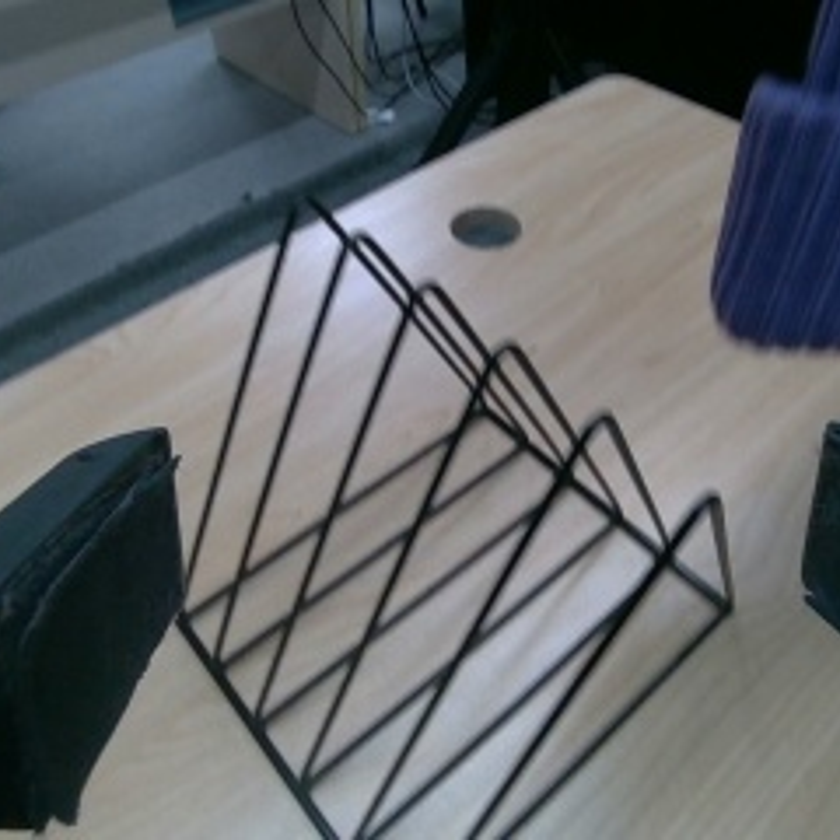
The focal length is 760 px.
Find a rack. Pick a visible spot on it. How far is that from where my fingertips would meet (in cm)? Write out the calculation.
Where the fingertips would meet: pixel (478, 470), depth ≈ 11.4 cm
Rack: pixel (453, 607), depth ≈ 34.0 cm
Ahead = object depth - fingertip depth = 34.0 - 11.4 = 22.6 cm
Right of the fingertips ≈ 0.8 cm
Down from the fingertips ≈ 7.6 cm
Straight-line distance = √(ahead² + right² + down²) = √(22.6² + 0.8² + 7.6²) = 23.9 cm
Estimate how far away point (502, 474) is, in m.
0.386
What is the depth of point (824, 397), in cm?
41.8
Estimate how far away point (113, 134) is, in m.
1.755
